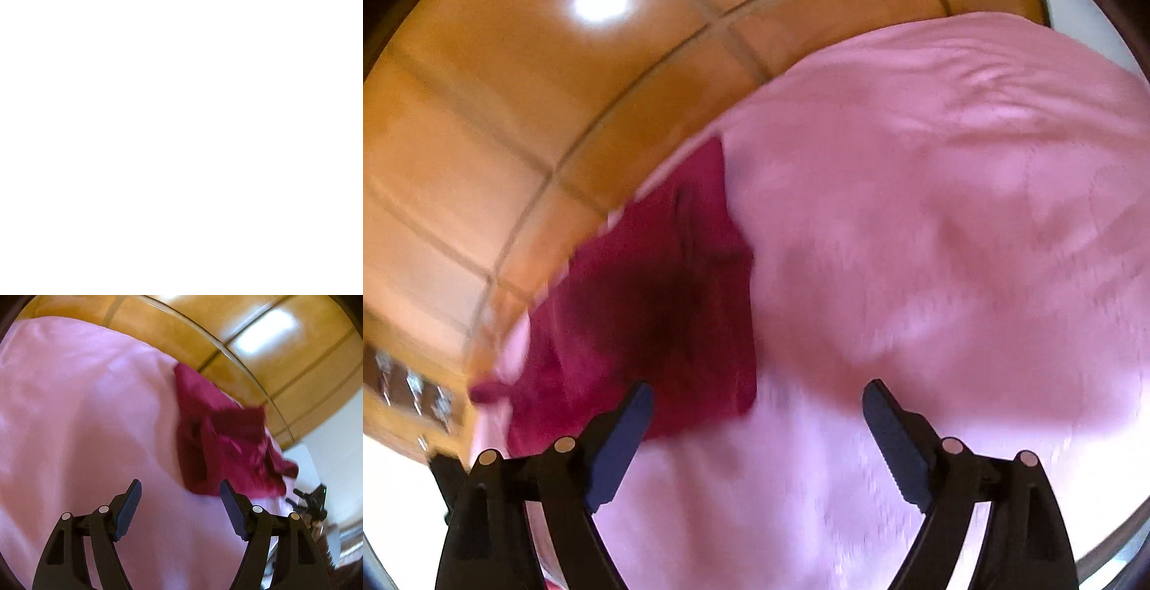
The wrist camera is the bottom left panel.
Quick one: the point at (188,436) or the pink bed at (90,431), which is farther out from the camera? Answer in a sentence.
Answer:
Given the pink bed at (90,431) and the point at (188,436), the farther one from the lens is the point at (188,436).
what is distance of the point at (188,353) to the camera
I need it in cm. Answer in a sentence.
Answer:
In camera coordinates, the point at (188,353) has a depth of 41.3cm.
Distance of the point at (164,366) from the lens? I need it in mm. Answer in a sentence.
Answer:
The distance from the camera to the point at (164,366) is 290mm.
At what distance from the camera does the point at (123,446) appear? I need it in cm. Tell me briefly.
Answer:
From the lens, the point at (123,446) is about 13.9cm away.
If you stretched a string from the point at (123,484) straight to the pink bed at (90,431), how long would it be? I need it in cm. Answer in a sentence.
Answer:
The estimated distance from the pink bed at (90,431) to the point at (123,484) is 6.3cm.
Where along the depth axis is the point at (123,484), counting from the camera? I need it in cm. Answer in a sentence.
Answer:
Relative to the camera, the point at (123,484) sits at a depth of 11.9cm.
